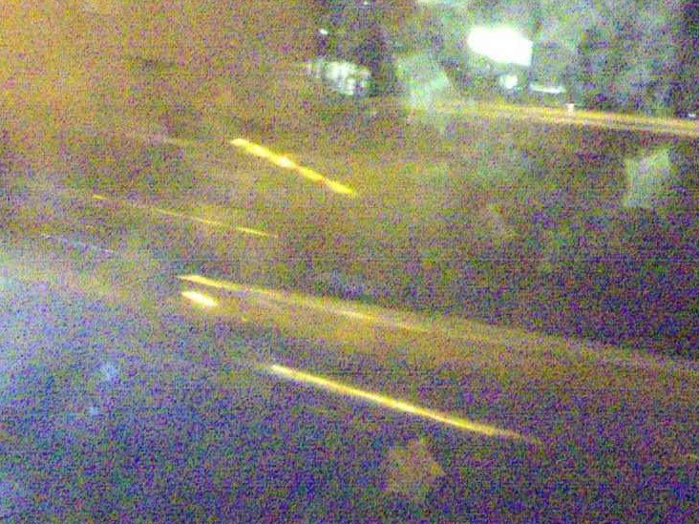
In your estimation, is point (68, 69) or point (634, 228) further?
point (68, 69)

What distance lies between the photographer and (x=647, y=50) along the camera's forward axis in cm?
3607

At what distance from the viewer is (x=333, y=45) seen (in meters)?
35.7

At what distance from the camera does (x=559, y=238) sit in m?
1.91

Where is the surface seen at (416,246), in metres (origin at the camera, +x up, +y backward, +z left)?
(0.03, -2.04, -0.15)

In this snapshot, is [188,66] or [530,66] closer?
[188,66]

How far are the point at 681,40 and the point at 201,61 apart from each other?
1933 centimetres

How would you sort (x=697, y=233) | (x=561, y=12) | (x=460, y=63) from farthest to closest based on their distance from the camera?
(x=561, y=12), (x=460, y=63), (x=697, y=233)

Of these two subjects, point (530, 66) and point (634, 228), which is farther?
point (530, 66)

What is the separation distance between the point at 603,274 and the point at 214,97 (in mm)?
23198

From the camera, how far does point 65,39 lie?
20.4m

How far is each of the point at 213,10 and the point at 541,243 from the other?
75.6 ft

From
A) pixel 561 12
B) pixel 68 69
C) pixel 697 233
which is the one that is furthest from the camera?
pixel 561 12

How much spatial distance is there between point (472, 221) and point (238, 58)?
23547mm

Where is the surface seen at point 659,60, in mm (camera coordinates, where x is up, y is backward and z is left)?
(7617, -36288, -12261)

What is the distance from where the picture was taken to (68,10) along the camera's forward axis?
2033cm

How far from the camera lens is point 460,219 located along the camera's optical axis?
2.01 metres

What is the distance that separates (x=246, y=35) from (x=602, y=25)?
20.9 metres

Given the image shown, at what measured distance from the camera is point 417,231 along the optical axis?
2.12m

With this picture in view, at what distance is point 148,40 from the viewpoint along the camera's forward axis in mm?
22217

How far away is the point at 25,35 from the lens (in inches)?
773

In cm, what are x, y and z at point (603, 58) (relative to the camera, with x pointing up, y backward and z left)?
(839, -3964, -1098)

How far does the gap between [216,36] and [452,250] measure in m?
23.0
